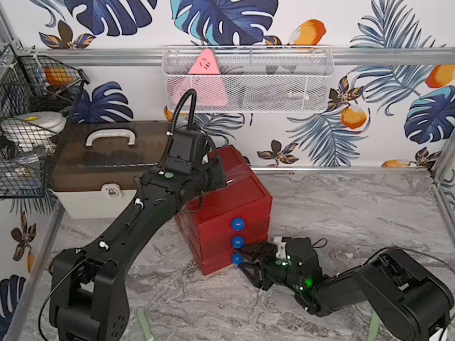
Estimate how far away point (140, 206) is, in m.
0.60
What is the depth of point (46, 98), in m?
0.95
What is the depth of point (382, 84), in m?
1.03
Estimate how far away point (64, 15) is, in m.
0.89
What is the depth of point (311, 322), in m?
0.93
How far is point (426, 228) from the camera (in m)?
1.11
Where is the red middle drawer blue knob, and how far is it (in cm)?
(243, 237), 92.7 cm
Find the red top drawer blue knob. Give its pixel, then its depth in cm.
(241, 220), 87.1 cm
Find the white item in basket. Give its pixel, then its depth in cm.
(37, 132), 81.7 cm
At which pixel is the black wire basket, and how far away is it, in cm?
(8, 144), 84.8 cm
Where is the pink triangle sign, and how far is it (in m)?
(206, 66), 0.901 m
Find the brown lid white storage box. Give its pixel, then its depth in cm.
(98, 170), 98.9 cm
